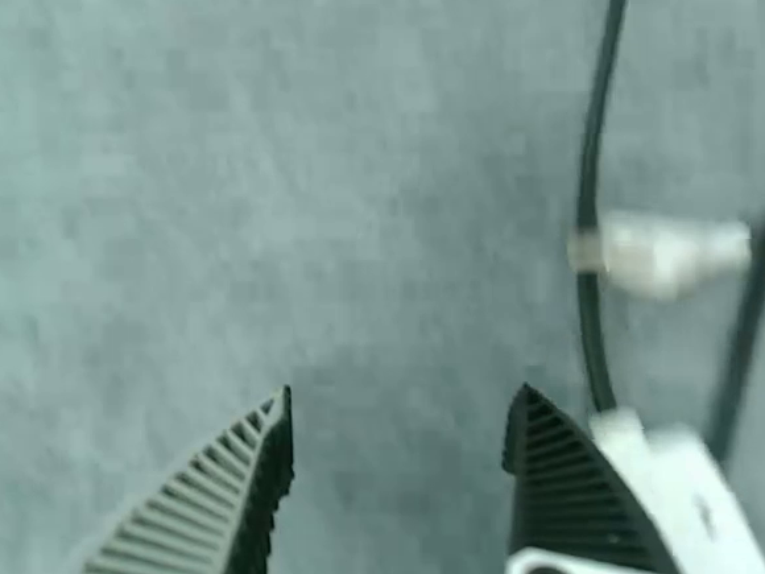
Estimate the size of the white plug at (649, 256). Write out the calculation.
Physical span ≈ 5.5 cm
Opposite edges: (567, 249), (749, 265)
Span in the image = √((749 - 567)² + (265 - 249)²) = 183 px
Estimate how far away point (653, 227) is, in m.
0.174
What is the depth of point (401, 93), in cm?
17.7
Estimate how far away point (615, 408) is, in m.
0.157
